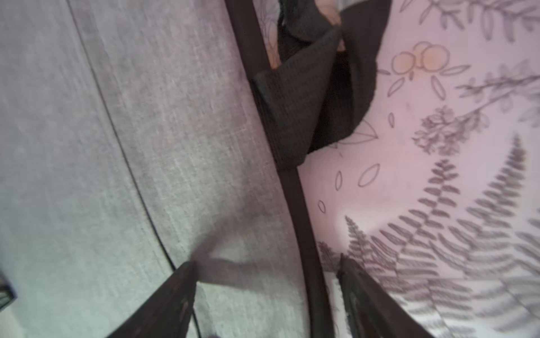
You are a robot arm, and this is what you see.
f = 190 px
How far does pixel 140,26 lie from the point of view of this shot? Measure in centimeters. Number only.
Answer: 7.5
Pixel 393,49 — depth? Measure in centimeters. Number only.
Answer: 7.9
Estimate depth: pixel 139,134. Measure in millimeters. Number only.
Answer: 83
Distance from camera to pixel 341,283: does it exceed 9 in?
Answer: No
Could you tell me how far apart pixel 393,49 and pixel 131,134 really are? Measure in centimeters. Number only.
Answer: 11.8
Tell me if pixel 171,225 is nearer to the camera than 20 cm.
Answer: Yes
